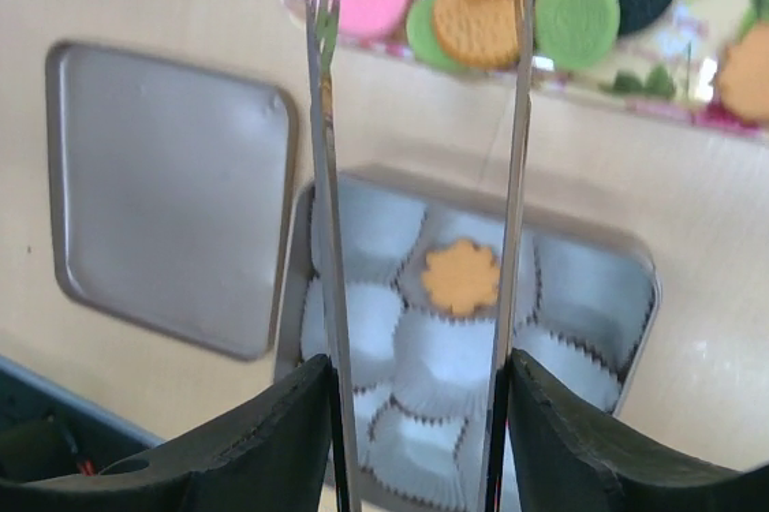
(1) What gripper opening do I need for the orange flower-shaped cookie located at column 459, row 277 in centimeters?
Solution: around 4.2 centimetres
(2) Which is at a greater distance from the camera, the round orange cookie located at column 474, row 27 or the orange flower-shaped cookie located at column 459, row 277?
Solution: the orange flower-shaped cookie
(3) Please compute the straight-line distance between the floral tray located at column 660, row 71 and the round orange cookie located at column 474, row 27. In centimeters, please.
Solution: around 9.2 centimetres
